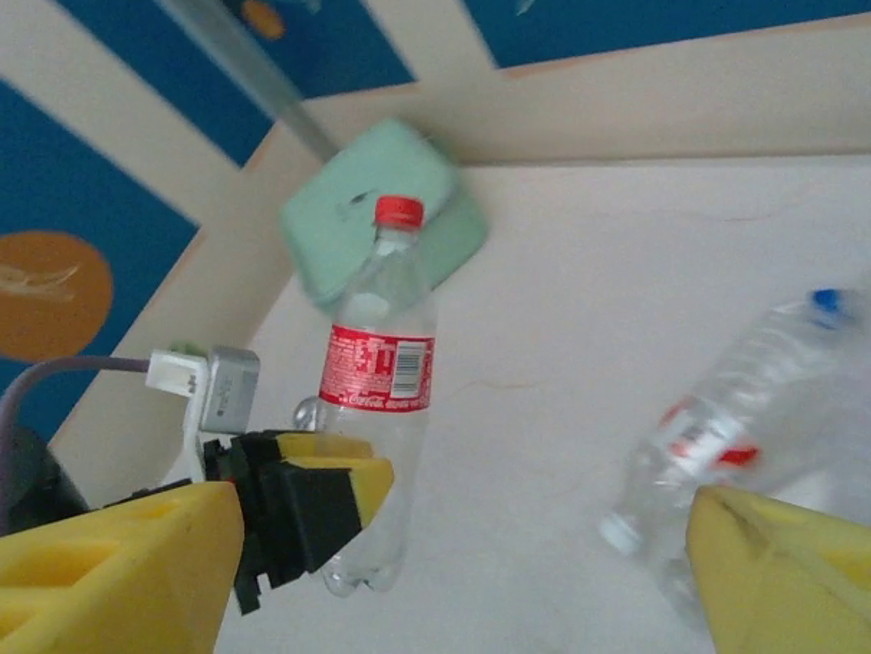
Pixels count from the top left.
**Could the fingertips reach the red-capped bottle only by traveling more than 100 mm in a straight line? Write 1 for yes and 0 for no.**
1

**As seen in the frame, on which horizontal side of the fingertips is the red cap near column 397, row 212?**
Left

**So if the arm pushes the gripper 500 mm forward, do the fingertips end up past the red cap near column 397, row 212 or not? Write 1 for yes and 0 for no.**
1

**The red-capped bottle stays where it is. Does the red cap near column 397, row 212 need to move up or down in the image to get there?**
Down

